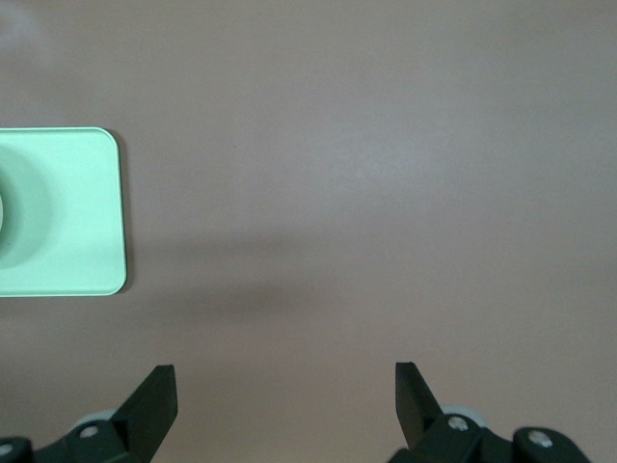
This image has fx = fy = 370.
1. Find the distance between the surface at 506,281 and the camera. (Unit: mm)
Maybe 599 mm.
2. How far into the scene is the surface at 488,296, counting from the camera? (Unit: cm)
Close to 60.1 cm.
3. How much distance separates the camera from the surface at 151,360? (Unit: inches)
Looks like 24.2 in.
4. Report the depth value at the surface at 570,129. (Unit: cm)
Roughly 57.4 cm from the viewpoint.
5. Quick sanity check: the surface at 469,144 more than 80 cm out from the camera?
no
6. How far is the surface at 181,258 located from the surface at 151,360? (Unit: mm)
Just about 181 mm.
